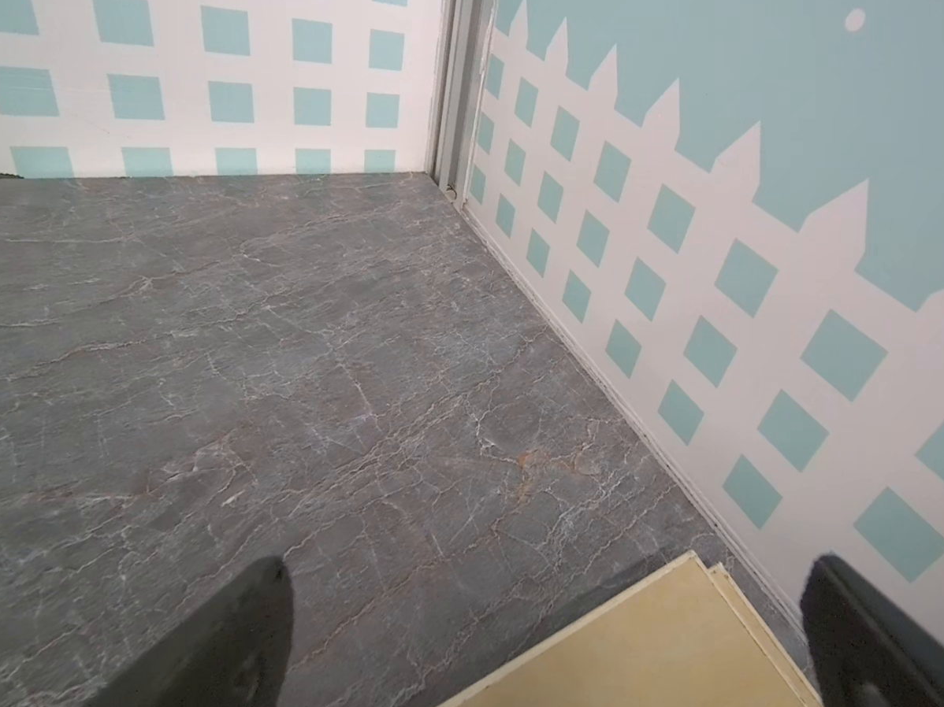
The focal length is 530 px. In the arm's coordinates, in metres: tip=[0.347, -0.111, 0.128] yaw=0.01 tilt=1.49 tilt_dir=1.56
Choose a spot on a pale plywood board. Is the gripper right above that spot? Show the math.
Pale plywood board: at (650, 694)
Going straight down, the gripper lands: below the picture
Error right in the picture ≈ 0.064 m
Error up in the picture ≈ 0.045 m
Picture right, in the arm's axes = (cos(yaw), sin(yaw)) = (cos(0.01), sin(0.01)) = (1.000, 0.010)
Picture up, in the arm's axes = (-sin(yaw), cos(yaw)) = (-0.010, 1.000)
Move = error right × picture right + error up × picture up = 0.064 × (1.000, 0.010) + 0.045 × (-0.010, 1.000) = (0.064, 0.046) m
Target = tip + move = (0.347, -0.111) + (0.064, 0.046) = (0.411, -0.065) m
Length of the move = √(0.064² + 0.046²) = 0.079 m
Lined up (within 0.02 m)? 0.079 ≥ 0.02, so no
